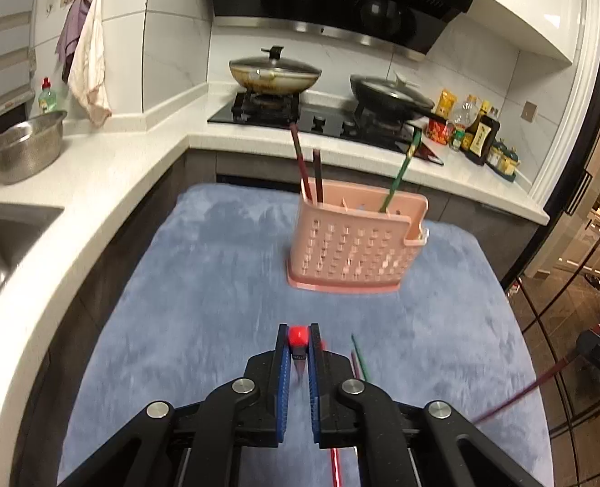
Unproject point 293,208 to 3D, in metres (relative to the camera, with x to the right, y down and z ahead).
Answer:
(-0.012, -0.069, 0.558)

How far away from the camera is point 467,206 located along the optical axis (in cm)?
80.6

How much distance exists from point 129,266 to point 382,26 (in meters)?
1.17

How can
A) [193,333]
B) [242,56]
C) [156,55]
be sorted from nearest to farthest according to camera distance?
[193,333], [156,55], [242,56]

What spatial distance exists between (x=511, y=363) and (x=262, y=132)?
2.586 ft

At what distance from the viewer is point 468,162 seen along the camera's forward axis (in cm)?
96.5

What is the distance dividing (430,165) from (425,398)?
0.71m

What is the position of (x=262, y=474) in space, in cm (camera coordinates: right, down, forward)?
(-3.8, 23.3, 21.0)

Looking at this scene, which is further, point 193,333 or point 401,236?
point 401,236

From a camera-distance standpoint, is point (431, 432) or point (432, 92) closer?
point (431, 432)

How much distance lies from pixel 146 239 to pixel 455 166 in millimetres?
979

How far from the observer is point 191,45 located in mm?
786

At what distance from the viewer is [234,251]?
44.3 cm

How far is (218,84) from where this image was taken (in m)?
1.07

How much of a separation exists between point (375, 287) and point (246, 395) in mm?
377

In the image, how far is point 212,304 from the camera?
0.36 m

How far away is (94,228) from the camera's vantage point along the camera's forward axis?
0.34 metres

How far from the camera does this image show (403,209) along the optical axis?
1.306 ft

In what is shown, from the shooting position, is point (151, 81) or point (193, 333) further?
point (151, 81)

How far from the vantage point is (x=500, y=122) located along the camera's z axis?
1.09 metres

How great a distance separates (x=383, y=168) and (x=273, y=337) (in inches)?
22.52

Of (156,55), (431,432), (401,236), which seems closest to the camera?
(431,432)

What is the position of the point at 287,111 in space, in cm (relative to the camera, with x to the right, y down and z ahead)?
(-4.1, -45.6, 89.1)
